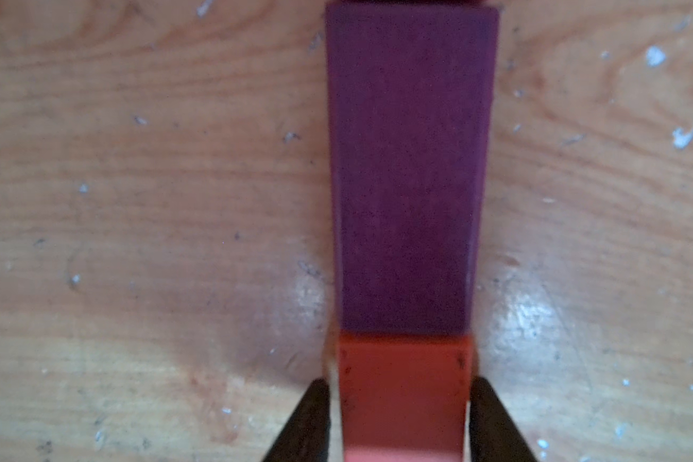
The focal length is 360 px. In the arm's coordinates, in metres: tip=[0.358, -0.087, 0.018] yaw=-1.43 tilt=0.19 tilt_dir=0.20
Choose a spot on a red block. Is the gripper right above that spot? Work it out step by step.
Red block: pixel (400, 417)
Spot straight below the gripper: (398, 396)
Gap right in the image ~ 0.001 m
Gap up in the image ~ 0.008 m, after correcting for the viewing angle (in raw pixels, the point is below the landing spot)
Image right, in the arm's axes = (cos(yaw), sin(yaw)) = (cos(-1.43), sin(-1.43)) = (0.140, -0.990)
Image up, in the arm's axes = (-sin(yaw), cos(yaw)) = (0.990, 0.140)
Move = gap right * image right + gap up * image up = 0.001 * (0.140, -0.990) + 0.008 * (0.990, 0.140) = (0.008, 0.000) m
Goal = tip + move = (0.358, -0.087) + (0.008, 0.000) = (0.366, -0.087) m
Distance to move = sqrt(0.008**2 + 0.000**2) = 0.008 m
Lined up (within 0.02 m)? 0.008 < 0.02, so yes
